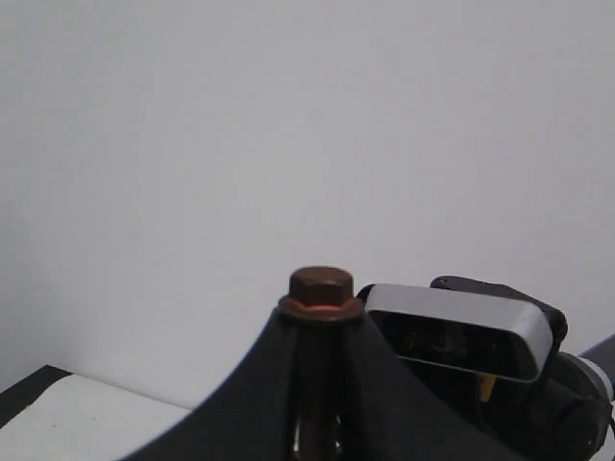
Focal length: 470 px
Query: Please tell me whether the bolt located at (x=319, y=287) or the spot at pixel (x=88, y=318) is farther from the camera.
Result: The spot at pixel (x=88, y=318)
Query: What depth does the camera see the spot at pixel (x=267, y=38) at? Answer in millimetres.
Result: Approximately 541 millimetres
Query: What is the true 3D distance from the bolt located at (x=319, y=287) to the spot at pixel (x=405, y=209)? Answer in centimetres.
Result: Approximately 47.2 centimetres
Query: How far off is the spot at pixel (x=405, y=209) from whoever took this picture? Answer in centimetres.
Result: Approximately 56.6 centimetres
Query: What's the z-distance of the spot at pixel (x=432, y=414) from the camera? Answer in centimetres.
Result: Approximately 7.2 centimetres
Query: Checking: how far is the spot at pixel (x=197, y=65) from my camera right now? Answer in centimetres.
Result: Approximately 56.5 centimetres
